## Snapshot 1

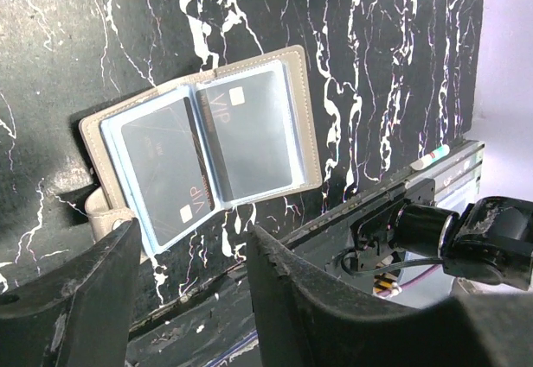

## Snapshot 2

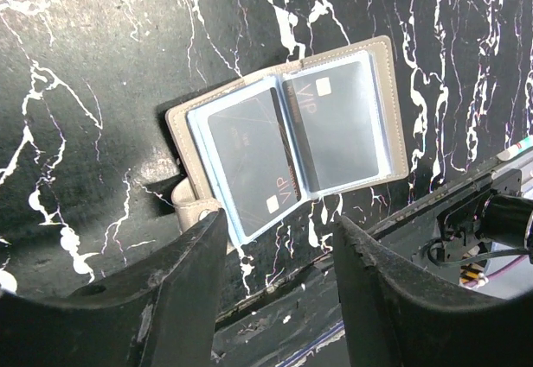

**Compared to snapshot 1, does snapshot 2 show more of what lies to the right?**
no

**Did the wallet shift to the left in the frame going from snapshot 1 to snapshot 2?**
no

